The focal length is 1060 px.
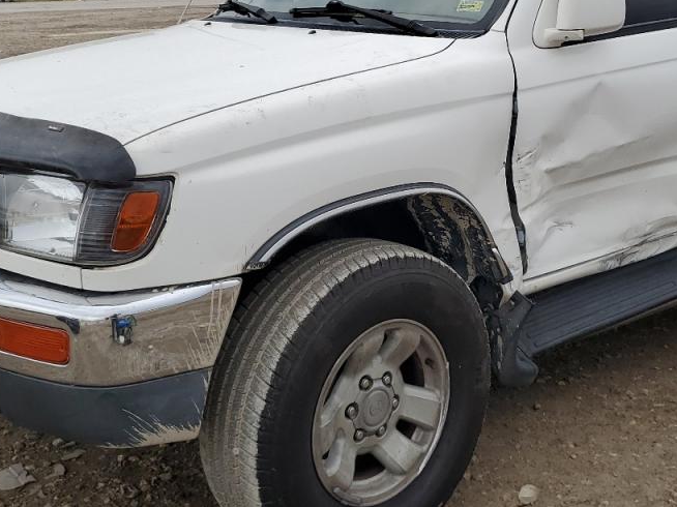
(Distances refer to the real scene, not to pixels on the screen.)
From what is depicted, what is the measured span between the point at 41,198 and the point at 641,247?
2.03 metres

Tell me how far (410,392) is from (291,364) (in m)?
0.49

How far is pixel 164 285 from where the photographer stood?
2.56 meters

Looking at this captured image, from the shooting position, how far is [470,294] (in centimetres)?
303

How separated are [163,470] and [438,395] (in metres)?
1.10

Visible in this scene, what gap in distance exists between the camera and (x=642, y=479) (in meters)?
3.41

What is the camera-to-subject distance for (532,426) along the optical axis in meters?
3.79

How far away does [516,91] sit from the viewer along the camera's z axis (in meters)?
3.11

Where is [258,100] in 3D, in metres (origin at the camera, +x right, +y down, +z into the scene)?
(-0.20, -0.39, 2.70)

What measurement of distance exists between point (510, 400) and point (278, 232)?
5.38 ft

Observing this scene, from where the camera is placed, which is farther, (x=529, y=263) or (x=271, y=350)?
(x=529, y=263)

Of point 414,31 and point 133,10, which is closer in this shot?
point 414,31

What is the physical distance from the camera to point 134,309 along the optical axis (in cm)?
250

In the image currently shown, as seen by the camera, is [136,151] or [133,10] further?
[133,10]

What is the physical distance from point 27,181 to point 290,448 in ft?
3.00

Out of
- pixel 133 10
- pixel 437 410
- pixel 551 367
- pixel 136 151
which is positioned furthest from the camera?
pixel 133 10

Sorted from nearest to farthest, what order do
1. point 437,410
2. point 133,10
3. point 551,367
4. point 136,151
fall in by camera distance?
point 136,151 → point 437,410 → point 551,367 → point 133,10

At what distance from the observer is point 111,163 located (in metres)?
2.48

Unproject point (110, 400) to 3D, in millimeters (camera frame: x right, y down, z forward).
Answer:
(-528, 342, 2548)

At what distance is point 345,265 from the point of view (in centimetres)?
277

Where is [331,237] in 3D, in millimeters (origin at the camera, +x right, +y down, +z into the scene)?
(-18, -48, 3121)

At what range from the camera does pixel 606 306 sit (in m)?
3.51

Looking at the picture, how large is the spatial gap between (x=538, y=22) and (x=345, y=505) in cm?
154
